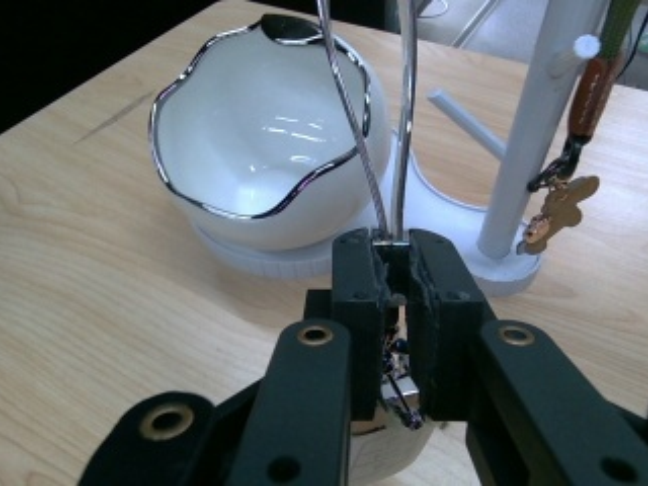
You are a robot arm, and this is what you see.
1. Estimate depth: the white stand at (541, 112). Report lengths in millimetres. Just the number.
182
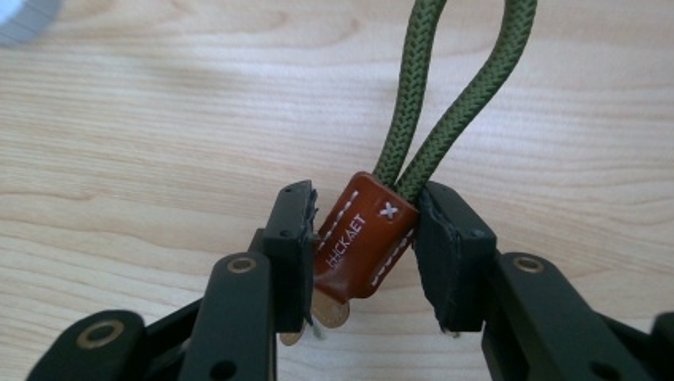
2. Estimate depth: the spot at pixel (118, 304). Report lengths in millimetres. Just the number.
171
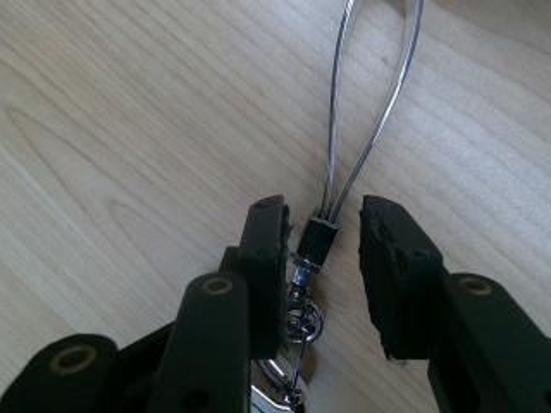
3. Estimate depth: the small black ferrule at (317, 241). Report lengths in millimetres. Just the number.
91
